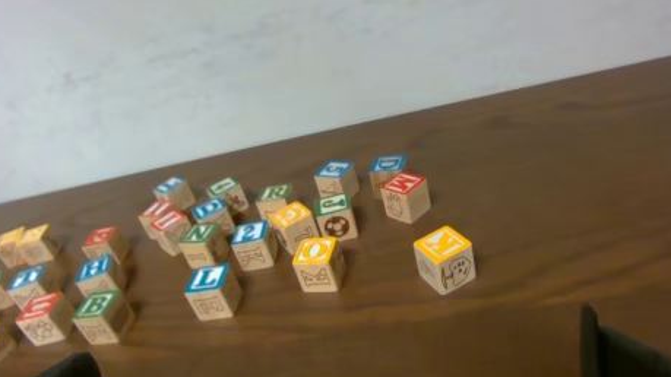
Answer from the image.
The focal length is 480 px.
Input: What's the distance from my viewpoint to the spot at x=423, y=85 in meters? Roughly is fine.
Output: Around 0.60 m.
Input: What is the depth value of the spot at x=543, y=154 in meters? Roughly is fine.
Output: The spot at x=543, y=154 sits about 0.45 m away.
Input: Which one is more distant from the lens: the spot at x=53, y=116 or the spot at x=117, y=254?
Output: Looks like the spot at x=53, y=116.
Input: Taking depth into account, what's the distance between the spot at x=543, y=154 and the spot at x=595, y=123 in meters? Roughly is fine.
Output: Approximately 0.08 m.
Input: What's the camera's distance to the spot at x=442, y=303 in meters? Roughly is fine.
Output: I'd estimate 0.32 m.
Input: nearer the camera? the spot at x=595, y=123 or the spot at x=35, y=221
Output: The spot at x=595, y=123 is the nearer one.
